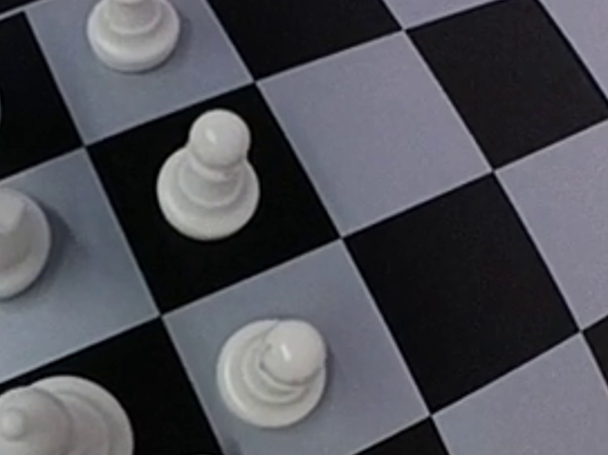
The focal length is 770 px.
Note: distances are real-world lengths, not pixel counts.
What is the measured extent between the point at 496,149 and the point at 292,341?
0.063 m

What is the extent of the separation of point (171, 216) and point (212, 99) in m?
0.024

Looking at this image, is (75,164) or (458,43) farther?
(458,43)

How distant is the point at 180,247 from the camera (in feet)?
0.388

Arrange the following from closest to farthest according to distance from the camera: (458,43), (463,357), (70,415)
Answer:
1. (70,415)
2. (463,357)
3. (458,43)

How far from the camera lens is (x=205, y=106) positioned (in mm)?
128

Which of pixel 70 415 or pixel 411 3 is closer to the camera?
pixel 70 415

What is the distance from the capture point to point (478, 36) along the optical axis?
5.66 inches

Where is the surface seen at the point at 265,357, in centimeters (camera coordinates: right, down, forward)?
(-0.5, 1.6, 9.3)

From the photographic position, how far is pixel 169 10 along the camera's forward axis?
12.8cm

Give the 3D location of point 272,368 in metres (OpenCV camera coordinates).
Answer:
(-0.004, 0.017, 0.092)

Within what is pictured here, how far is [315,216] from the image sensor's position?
12.4 centimetres

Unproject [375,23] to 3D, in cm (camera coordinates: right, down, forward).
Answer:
(1.4, -3.8, 14.1)

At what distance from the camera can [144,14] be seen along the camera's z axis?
121 mm

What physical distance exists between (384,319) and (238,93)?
0.045 meters

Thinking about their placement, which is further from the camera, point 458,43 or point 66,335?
point 458,43

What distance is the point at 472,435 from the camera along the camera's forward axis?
0.379ft

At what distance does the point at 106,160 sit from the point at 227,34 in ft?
0.107

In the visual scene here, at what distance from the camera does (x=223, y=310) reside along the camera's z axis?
11.6 cm

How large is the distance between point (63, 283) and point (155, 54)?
0.042 metres

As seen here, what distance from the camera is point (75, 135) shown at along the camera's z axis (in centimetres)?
12.2

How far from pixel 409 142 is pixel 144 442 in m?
0.067

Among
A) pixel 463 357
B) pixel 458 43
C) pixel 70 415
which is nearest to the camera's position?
pixel 70 415
